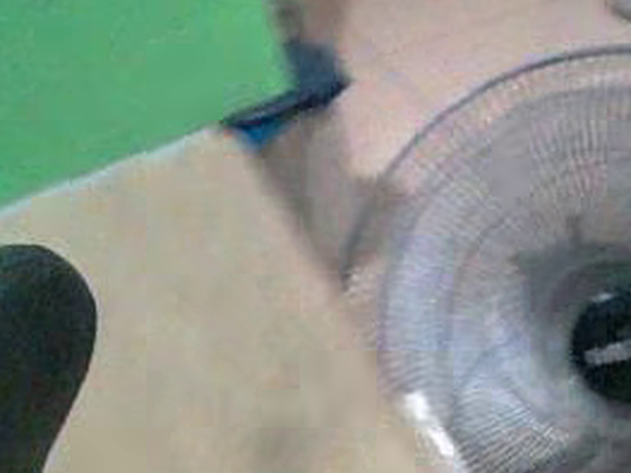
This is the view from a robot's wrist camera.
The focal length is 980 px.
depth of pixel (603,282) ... 75.5 cm
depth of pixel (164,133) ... 42.5 cm
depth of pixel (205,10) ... 40.6 cm
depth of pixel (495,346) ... 77.9 cm
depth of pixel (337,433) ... 26.1 cm
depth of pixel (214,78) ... 42.1 cm
